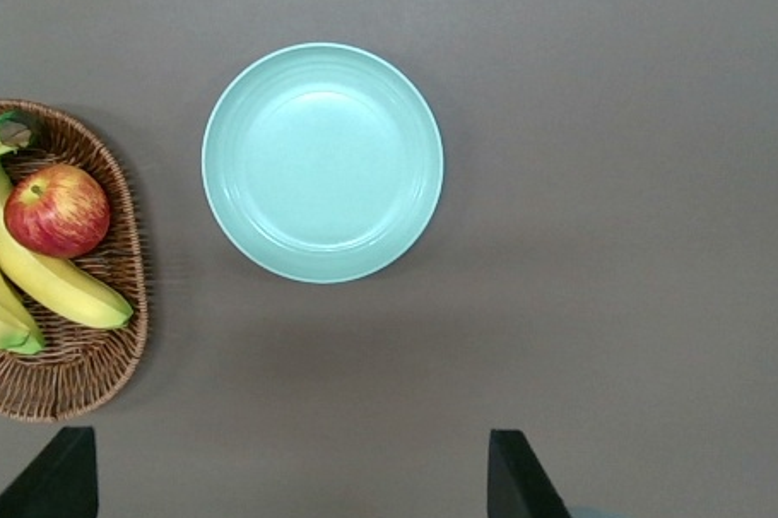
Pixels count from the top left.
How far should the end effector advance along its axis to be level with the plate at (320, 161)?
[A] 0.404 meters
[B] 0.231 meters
A
